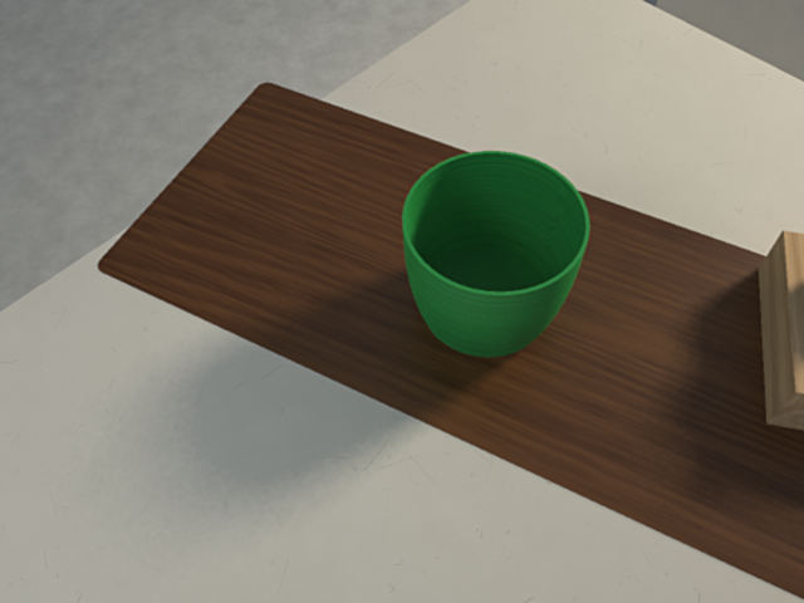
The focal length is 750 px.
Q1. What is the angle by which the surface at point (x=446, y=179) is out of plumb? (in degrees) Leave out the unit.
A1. 1

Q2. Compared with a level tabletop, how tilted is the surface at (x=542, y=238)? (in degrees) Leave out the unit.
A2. 81

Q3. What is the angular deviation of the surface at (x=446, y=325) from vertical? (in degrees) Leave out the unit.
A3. 8

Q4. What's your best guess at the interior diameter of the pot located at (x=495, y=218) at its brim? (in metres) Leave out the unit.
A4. 0.116

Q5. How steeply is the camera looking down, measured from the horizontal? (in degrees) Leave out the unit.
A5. 56

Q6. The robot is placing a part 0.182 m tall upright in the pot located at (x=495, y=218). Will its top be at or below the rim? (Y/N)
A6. N

